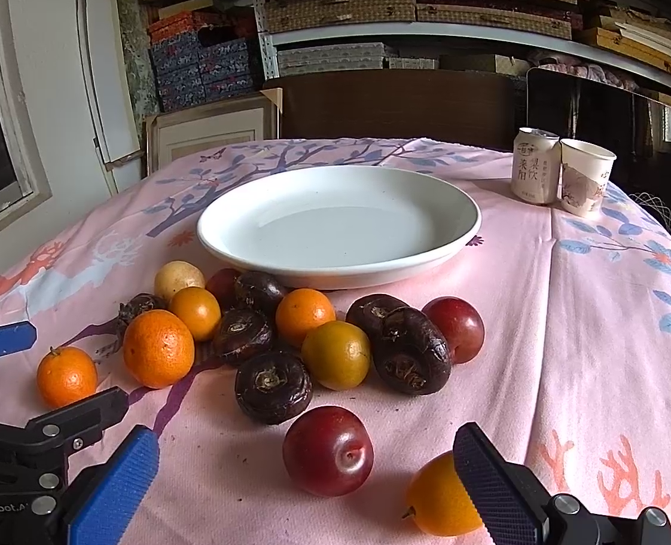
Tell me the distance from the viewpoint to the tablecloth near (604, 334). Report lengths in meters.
The camera is 0.208 m from the tablecloth near (604, 334).
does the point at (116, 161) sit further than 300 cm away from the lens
no
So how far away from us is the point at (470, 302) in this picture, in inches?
About 10.1 in.
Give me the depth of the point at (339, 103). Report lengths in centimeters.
The depth is 122.6 cm.
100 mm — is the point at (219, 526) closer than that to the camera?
no
